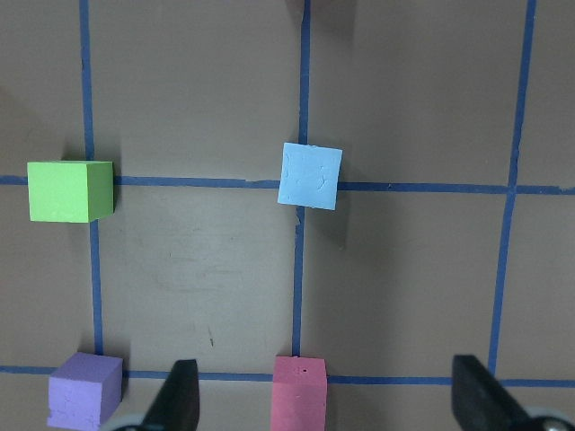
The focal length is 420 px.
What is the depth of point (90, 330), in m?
0.504
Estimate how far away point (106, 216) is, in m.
0.481
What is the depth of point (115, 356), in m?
0.510
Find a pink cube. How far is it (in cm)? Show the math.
Position in the image: (299, 391)
Edge pixels: (272, 392), (326, 395)
Apparent size = √((326 − 272)² + (395 − 392)²) = 54 px
Real size ≈ 5.8 cm
Depth = focal length × real size ÷ apparent size = 420 × 5.8 ÷ 54 = 45.1 cm
